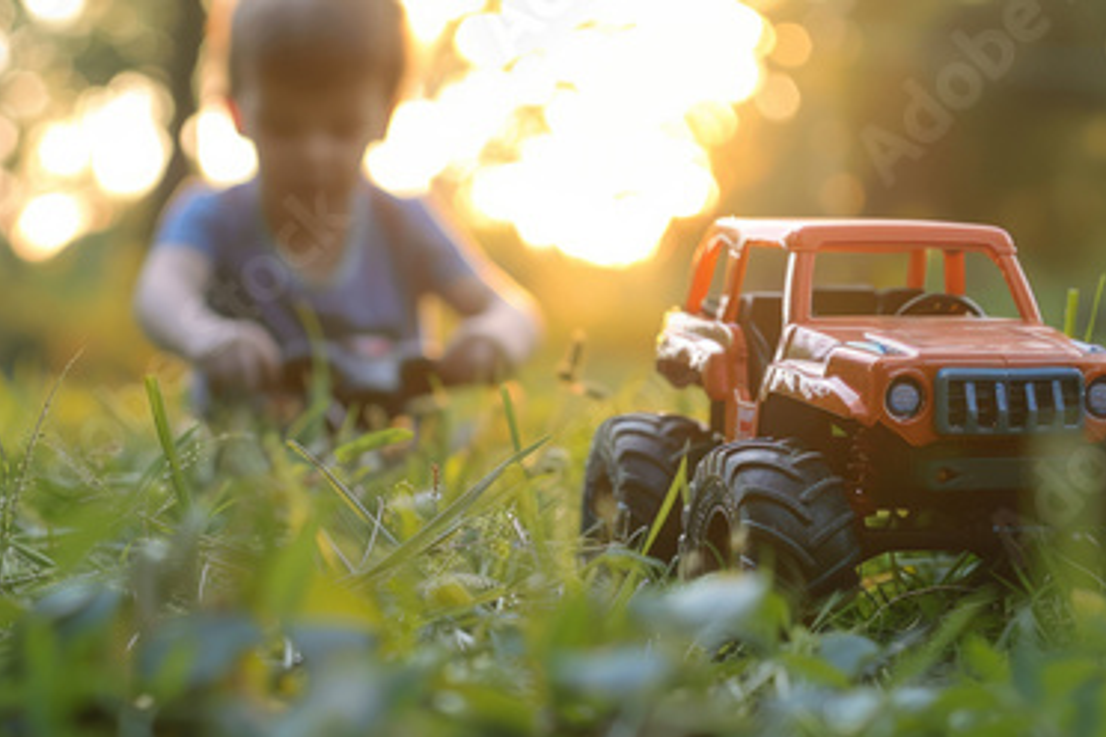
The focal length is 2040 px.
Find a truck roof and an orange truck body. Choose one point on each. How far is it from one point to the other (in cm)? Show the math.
Truck roof: pixel (860, 233), depth ≈ 83.7 cm
Orange truck body: pixel (884, 346), depth ≈ 77.4 cm
Offset across the image ≈ 4.9 cm
Depth offset = 83.7 - 77.4 = 6.3 cm
Distance = √(offset across the image² + depth offset²) = √(4.9² + 6.3²) = 8.0 cm
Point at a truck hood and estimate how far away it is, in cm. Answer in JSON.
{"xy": [967, 340], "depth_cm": 79.4}
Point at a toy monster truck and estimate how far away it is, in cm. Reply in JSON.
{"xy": [893, 411], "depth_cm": 74.7}
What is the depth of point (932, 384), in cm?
74.9
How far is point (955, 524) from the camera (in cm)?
78.9
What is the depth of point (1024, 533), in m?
0.754
